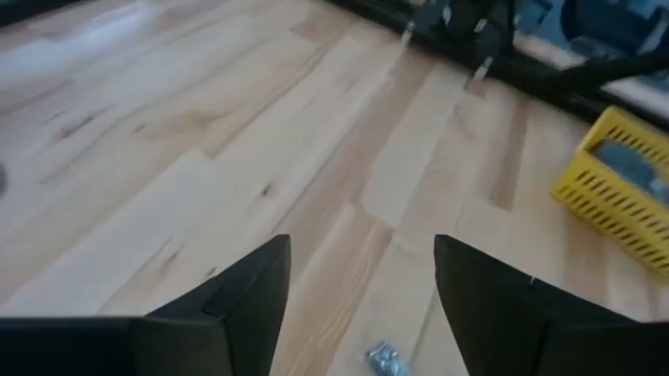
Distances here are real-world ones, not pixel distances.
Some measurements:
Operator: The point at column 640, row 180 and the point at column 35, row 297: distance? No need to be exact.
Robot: Straight line: 471 mm.
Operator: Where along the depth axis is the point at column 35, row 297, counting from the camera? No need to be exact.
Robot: I'd say 188 mm.
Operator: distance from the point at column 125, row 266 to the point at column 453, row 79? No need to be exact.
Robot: Roughly 397 mm in a straight line.
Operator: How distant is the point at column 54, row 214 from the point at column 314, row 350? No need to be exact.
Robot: That's roughly 189 mm.
